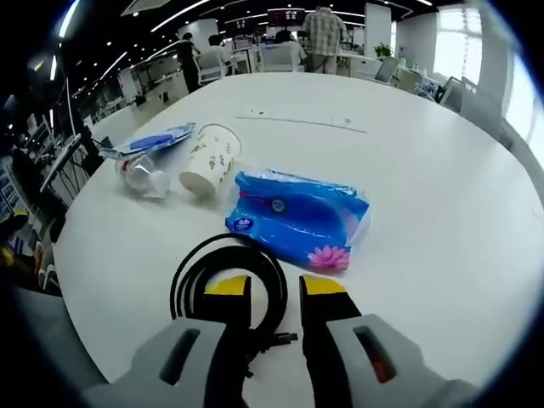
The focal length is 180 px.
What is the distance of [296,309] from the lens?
0.14 metres

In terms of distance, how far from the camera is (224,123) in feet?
1.25

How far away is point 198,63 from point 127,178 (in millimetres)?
2930

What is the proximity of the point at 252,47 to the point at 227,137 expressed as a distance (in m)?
3.58

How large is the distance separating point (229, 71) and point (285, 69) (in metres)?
1.03

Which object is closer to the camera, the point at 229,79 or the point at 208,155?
the point at 208,155

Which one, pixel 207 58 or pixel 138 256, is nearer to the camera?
pixel 138 256

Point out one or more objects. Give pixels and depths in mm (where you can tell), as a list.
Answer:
- cup (208,159): 206 mm
- cable coil (189,274)
- tissue pack (298,219): 175 mm
- thin strip (298,121): 350 mm
- crushed clear bottle (143,176)
- blue pouch (150,139): 296 mm

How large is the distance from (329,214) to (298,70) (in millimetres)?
2440

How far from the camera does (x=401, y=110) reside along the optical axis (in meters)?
0.41

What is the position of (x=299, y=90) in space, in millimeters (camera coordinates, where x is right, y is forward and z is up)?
(82, 510, 365)

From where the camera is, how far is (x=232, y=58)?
2220 millimetres

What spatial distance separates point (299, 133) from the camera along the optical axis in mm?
318

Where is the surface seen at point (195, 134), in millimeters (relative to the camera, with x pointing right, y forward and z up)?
(-184, 367, 153)

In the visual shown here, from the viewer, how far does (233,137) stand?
235mm

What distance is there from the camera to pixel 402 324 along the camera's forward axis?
105 mm

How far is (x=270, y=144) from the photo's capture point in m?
0.30

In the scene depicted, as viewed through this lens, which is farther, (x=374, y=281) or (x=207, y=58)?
(x=207, y=58)
